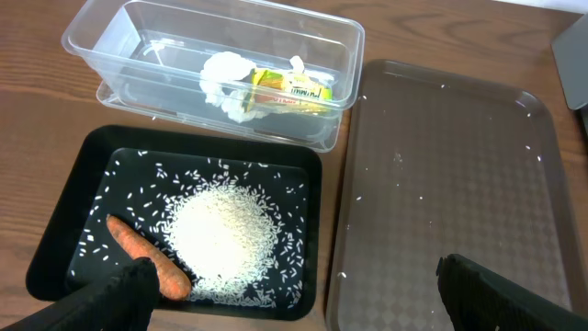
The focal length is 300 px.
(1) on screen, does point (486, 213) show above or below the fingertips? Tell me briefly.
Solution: Point (486, 213) appears above the fingertips in the photo.
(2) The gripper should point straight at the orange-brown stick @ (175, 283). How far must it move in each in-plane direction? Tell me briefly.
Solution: Adjust 11.9 cm to the left and 16.1 cm down.
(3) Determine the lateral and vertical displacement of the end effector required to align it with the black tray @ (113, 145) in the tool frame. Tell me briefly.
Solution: Go 22.7 cm to the left and 6.8 cm down.
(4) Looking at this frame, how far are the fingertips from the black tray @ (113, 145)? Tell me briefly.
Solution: Estimated at 36.0 cm.
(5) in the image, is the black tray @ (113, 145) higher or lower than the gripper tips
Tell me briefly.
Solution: In the image, the black tray @ (113, 145) appears higher than the gripper tips.
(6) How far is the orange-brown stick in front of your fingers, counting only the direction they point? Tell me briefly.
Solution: 14.0 cm forward.
